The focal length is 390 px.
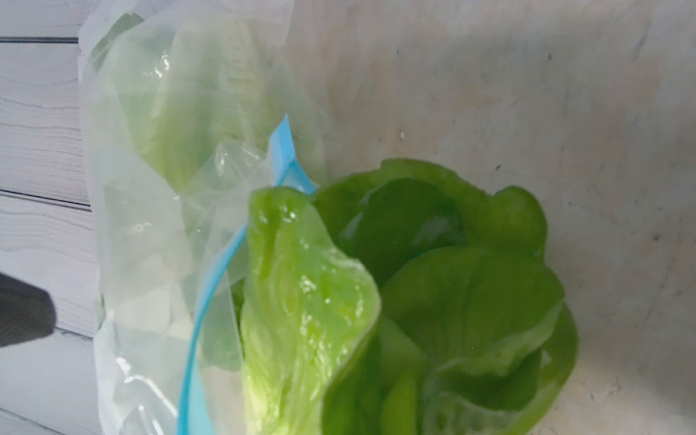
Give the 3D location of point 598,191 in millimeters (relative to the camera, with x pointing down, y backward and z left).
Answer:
(-7, -115, -79)

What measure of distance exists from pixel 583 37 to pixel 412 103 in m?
0.075

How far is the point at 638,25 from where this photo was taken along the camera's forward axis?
0.109m

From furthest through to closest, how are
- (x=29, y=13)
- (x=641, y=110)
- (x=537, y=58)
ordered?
(x=29, y=13)
(x=537, y=58)
(x=641, y=110)

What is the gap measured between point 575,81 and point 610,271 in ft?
0.190

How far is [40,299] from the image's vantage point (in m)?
0.119

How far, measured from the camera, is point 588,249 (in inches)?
4.58

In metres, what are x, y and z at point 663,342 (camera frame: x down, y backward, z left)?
(0.033, -0.098, -0.090)

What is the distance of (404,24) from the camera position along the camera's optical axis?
187mm

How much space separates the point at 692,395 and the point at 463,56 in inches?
5.25

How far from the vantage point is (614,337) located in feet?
0.356

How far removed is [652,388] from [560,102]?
88 millimetres

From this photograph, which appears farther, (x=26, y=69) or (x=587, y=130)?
(x=26, y=69)

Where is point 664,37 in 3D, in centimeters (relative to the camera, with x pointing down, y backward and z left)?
(-4.6, -10.3, -8.8)

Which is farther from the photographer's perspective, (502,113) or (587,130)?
(502,113)

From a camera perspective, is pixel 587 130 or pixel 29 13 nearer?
pixel 587 130

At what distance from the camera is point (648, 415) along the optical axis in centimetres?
10.0

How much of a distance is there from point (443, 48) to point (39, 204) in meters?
0.538

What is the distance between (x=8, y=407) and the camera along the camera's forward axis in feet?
1.792

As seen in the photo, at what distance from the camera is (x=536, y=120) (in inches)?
5.23

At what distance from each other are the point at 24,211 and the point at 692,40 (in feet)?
2.066

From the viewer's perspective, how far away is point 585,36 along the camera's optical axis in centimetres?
12.1

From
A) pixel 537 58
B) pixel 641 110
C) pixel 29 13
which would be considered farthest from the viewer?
pixel 29 13
